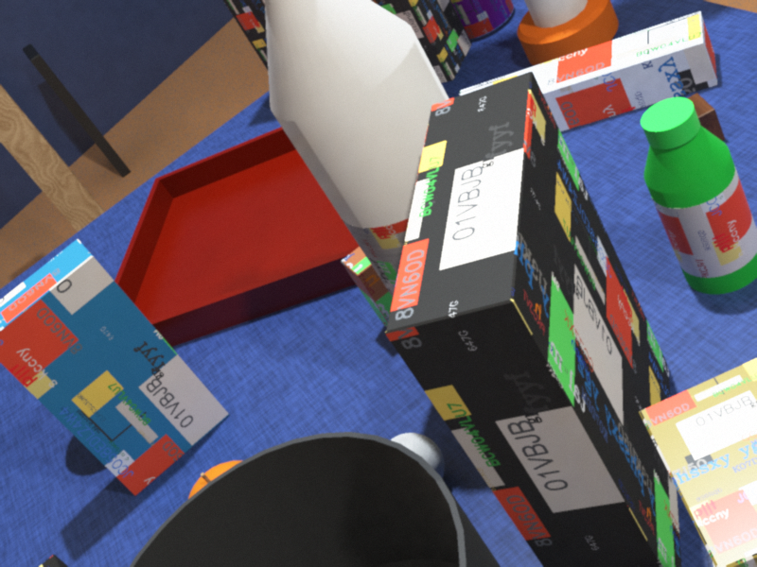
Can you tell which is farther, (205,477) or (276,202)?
(276,202)

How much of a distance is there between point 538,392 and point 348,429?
1.032 feet

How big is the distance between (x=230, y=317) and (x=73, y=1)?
3012 mm

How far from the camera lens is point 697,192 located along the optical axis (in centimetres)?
59.2

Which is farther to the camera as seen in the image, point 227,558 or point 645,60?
point 645,60

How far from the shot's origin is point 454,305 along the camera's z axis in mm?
396

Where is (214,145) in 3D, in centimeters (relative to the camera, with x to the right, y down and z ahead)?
(-18.1, -15.3, 115.3)

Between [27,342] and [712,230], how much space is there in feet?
1.441

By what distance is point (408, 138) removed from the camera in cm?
55.0

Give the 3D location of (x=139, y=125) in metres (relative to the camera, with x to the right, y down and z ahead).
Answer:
(-0.830, -0.550, 3.629)

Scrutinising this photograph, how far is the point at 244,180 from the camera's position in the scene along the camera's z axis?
1048 mm

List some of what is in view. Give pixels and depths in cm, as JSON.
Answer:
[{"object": "bottle", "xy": [699, 199], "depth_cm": 59.5}]

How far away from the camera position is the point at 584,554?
1.599 feet

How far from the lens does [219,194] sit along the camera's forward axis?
105.4cm

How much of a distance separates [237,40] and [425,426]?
328.8 cm

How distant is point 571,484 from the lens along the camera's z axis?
0.452 m

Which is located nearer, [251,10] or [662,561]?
[662,561]

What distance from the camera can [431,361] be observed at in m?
0.412
